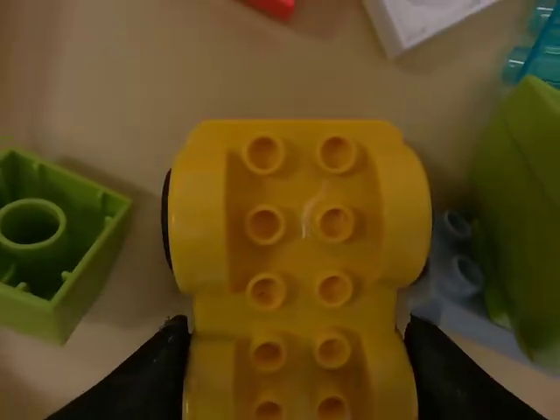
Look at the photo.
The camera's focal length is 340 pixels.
The distance between the lens and the studs at (334, 223) is 6.6 centimetres.
The estimated depth of the spot at (66, 23) from the camera is 8.9 centimetres.
The z-distance from the camera to the curved green block at (534, 201) is 7.5 centimetres.
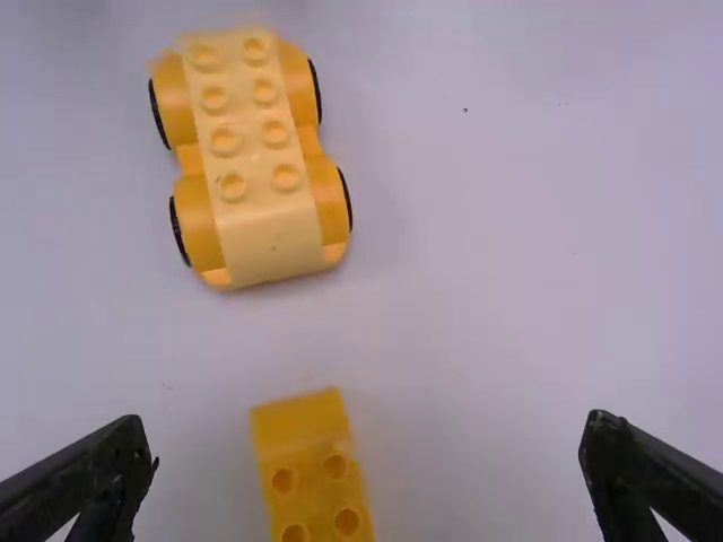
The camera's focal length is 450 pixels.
The distance between the lens and the yellow block at (311, 468) is 13.6 centimetres.
The estimated depth of the spot at (391, 226) from the camera is 18.6 centimetres.
The z-distance from the camera to the spot at (542, 373) is 17.9 centimetres.
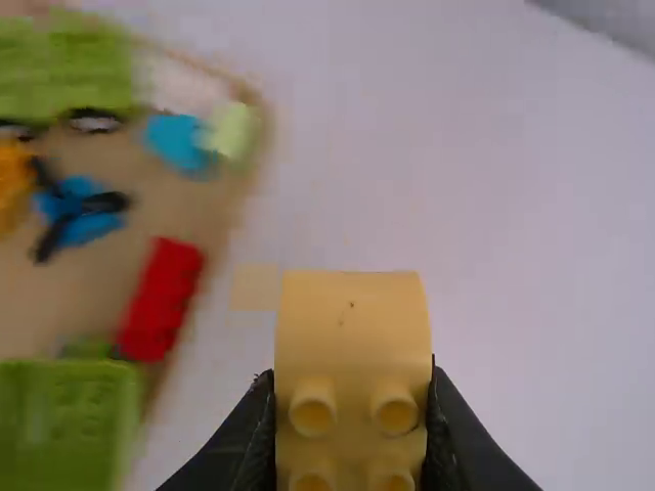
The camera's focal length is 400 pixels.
The distance between the lens and the yellow block at (354, 327) is 8.1 centimetres.
The estimated depth of the red block at (161, 296) from the camera is 21.9 centimetres.
The z-distance from the camera to the spot at (116, 31) is 24.0 centimetres.
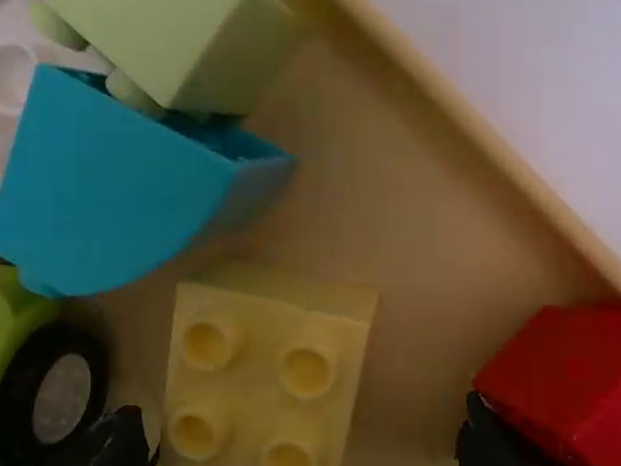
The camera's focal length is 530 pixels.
The distance between the lens and the spot at (524, 56) is 8.9 centimetres.
The estimated depth of the red block at (618, 404) from the camera is 6.4 centimetres.
The z-distance from the camera to the spot at (141, 293) is 11.1 centimetres.
